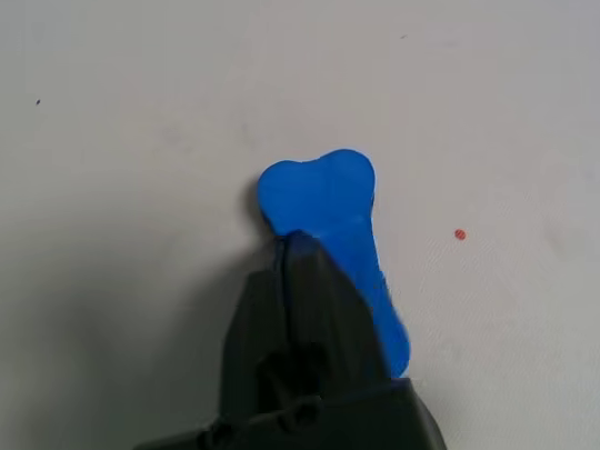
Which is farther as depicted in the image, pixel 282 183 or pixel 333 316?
pixel 282 183

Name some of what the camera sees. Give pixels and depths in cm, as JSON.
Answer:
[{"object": "blue eraser", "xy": [325, 195], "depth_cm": 14.1}]

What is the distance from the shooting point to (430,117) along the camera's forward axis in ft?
0.550

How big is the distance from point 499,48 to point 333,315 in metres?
0.144

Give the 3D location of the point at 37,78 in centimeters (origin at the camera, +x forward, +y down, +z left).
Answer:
(16.8, -5.9, 10.5)

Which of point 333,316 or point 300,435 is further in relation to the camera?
point 333,316

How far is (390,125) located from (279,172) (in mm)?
52

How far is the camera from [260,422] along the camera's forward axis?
2.56 inches

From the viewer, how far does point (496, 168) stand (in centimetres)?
16.4

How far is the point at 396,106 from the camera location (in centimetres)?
16.8

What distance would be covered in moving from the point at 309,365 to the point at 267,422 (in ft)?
0.070

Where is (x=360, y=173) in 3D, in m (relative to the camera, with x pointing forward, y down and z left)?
(0.146, -0.017, -0.020)

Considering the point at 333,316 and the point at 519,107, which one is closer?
the point at 333,316

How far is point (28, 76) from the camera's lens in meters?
0.168

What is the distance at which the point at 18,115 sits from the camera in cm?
16.5

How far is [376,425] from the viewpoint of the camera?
6.1 cm

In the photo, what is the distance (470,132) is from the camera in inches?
6.56
